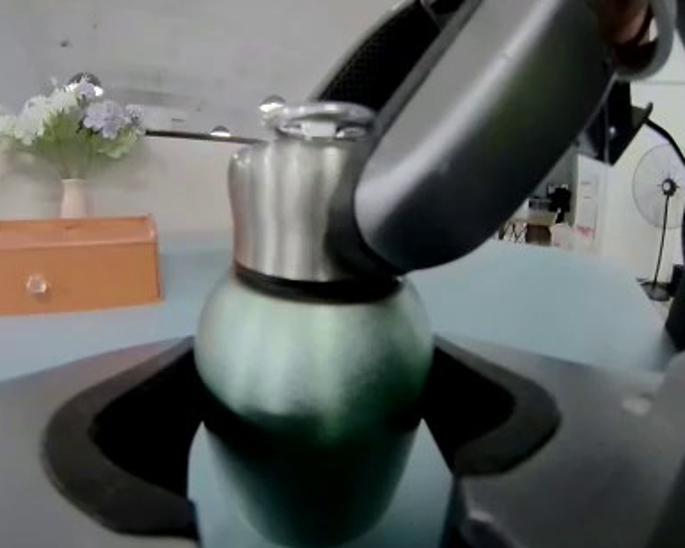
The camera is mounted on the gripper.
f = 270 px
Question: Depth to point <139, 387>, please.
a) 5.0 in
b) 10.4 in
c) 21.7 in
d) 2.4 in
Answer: d)

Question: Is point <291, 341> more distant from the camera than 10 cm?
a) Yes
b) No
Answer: b)

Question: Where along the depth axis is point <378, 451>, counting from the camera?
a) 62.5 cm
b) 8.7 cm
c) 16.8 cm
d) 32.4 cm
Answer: b)

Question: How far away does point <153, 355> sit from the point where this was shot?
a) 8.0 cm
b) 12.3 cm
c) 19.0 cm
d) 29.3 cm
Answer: a)

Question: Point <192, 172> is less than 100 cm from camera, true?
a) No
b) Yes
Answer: b)

